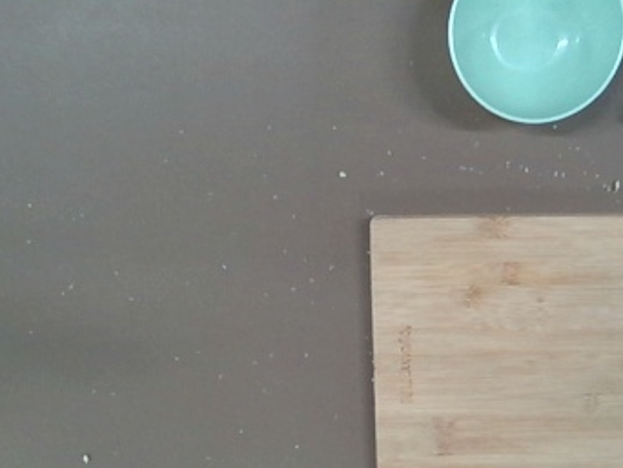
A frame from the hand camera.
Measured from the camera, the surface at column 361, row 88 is 54.5 cm away.
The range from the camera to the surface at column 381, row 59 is 53.9 cm.
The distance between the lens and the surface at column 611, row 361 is 54.0 cm.
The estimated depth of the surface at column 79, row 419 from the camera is 63.3 cm.
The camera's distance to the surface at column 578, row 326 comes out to 53.8 cm.
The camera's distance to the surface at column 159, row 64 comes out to 56.6 cm.
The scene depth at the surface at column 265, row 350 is 59.6 cm.
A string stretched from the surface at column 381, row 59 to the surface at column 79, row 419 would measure 40.0 cm.
